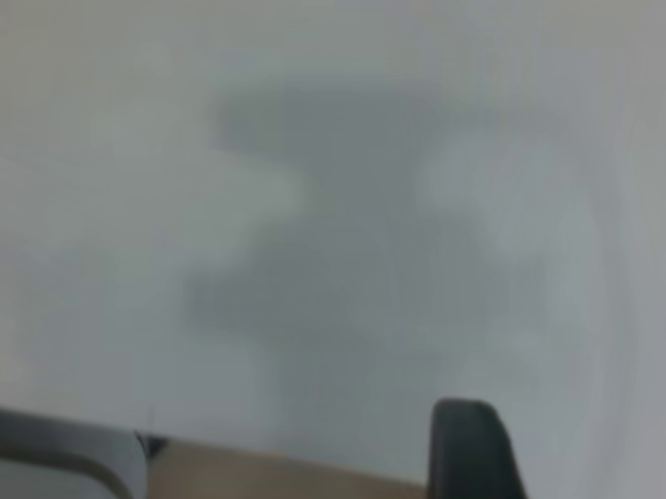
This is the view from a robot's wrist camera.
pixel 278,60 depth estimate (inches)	16.4
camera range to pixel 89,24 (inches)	15.8
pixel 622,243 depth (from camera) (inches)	17.8
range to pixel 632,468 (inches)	18.3
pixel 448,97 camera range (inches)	16.9
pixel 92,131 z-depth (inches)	16.0
